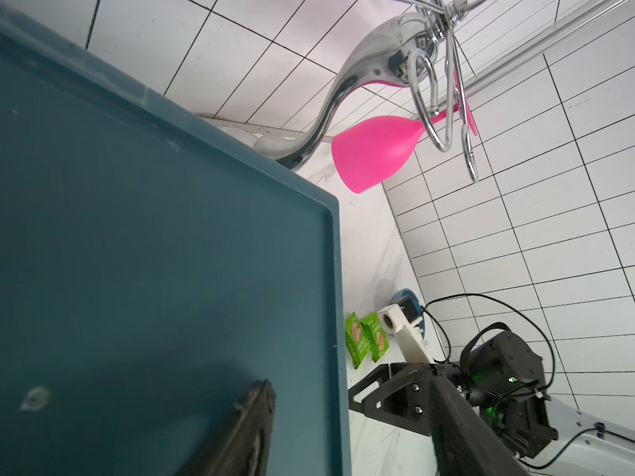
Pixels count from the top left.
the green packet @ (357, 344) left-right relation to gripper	right
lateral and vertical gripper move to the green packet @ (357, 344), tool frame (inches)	1 to the right and 11 down
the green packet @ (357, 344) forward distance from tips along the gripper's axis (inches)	11
